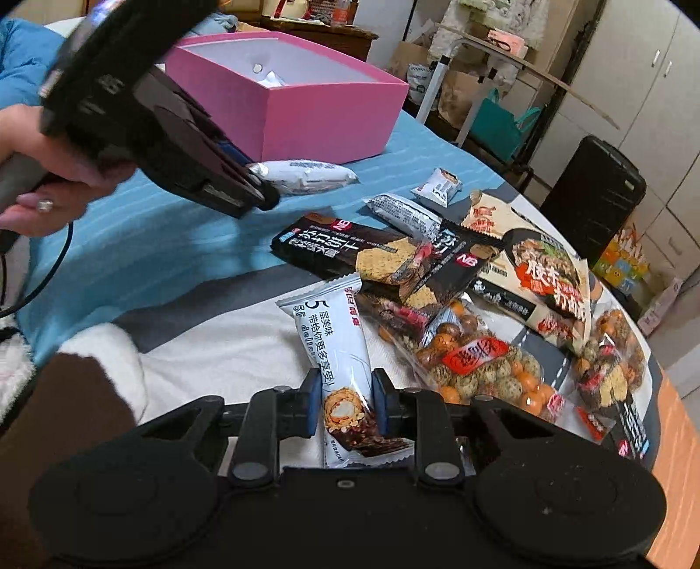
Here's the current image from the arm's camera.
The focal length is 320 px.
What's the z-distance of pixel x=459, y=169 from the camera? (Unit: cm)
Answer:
44.3 cm.
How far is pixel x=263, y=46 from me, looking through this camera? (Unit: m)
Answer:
0.405 m.
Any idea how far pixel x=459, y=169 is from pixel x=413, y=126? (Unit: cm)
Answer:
13.6 cm.
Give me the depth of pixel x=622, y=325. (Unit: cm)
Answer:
24.1 cm.
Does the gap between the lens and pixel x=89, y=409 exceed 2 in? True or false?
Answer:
True.
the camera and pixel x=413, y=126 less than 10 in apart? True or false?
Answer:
False.
